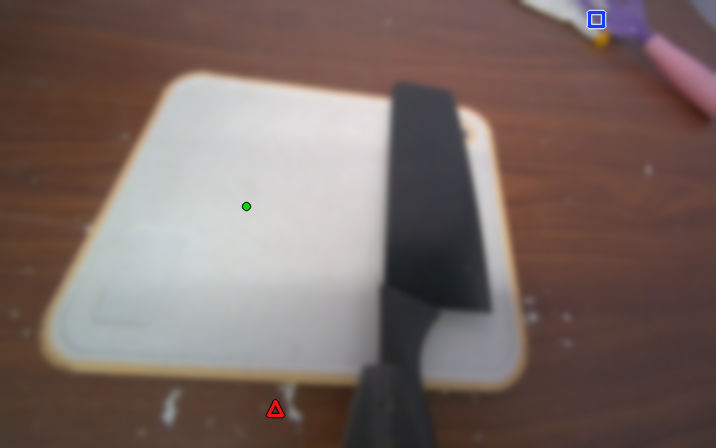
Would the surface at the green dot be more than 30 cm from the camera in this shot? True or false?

False.

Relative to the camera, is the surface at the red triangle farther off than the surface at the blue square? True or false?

False.

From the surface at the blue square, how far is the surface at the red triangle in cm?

Roughly 49.0 cm in a straight line.

